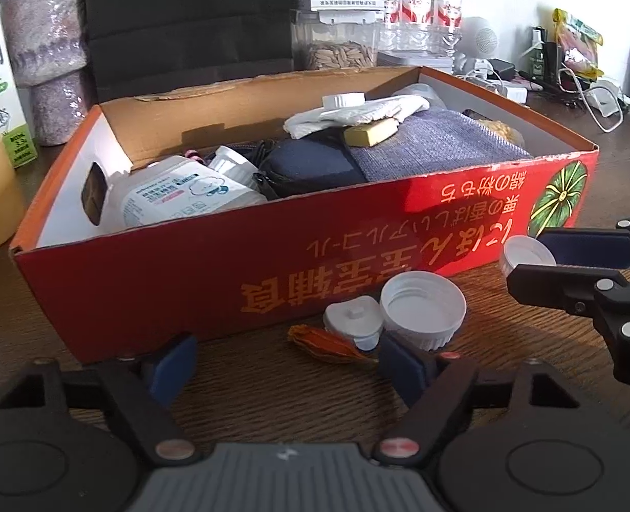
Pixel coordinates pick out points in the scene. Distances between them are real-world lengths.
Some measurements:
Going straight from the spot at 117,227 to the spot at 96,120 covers 12.5 centimeters.
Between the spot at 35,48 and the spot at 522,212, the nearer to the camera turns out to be the spot at 522,212.
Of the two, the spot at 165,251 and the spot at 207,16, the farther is the spot at 207,16.
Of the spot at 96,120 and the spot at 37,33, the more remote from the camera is the spot at 37,33.
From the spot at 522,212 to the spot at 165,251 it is 18.4 centimeters.
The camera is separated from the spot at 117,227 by 20.2 centimeters.
